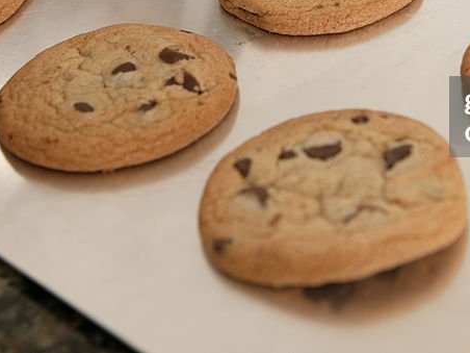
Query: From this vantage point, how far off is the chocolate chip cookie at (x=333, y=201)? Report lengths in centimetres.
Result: around 48.0 cm
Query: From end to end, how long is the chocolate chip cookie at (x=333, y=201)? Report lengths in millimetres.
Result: around 82 mm
